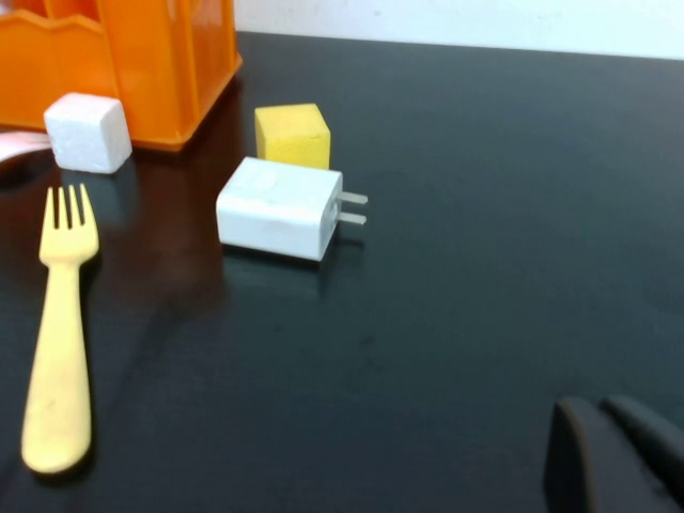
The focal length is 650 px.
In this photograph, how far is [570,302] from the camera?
1.041ft

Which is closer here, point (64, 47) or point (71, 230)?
point (71, 230)

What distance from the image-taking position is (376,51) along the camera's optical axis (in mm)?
541

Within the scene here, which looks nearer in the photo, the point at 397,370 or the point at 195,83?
the point at 397,370

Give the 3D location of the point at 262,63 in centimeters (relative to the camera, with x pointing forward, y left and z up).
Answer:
(51.1, 6.0, 16.3)

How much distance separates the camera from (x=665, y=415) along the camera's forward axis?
27.0 centimetres

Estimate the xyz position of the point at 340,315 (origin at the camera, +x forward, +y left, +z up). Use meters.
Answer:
(0.301, -0.001, -0.021)

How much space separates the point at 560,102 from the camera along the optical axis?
1.614ft

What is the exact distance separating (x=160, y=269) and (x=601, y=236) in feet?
0.78

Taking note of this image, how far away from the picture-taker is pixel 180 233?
342mm

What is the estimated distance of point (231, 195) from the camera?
0.32 m

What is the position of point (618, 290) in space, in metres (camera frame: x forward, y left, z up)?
(0.327, -0.140, -0.010)

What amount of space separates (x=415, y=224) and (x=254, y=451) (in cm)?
16.6

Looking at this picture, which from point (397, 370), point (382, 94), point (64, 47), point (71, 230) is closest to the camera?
point (397, 370)

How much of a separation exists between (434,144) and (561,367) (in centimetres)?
19.6

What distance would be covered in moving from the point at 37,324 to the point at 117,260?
0.05 meters

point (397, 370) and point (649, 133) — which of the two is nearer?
point (397, 370)

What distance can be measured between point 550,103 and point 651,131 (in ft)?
0.24

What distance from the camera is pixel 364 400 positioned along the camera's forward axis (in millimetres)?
265

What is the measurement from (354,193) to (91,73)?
16.9cm

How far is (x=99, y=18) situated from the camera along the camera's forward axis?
1.180ft

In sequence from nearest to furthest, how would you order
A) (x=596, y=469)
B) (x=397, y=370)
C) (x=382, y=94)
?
(x=596, y=469)
(x=397, y=370)
(x=382, y=94)

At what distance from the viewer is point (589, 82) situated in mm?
521
